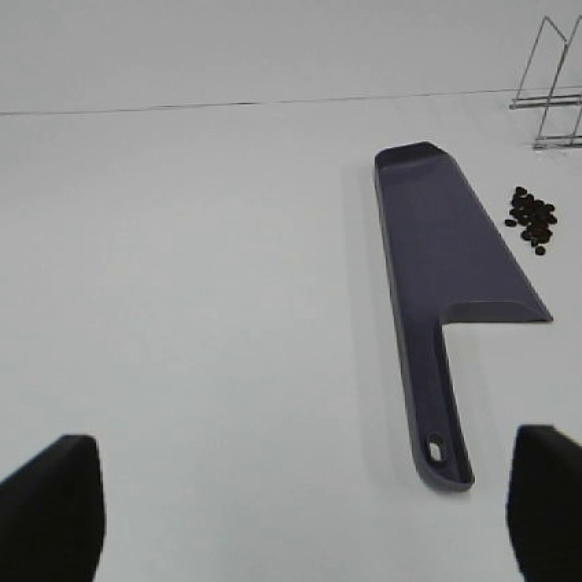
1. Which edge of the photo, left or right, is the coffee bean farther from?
left
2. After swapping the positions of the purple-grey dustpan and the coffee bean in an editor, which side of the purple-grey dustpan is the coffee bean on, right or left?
left
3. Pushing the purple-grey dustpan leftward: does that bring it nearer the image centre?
yes
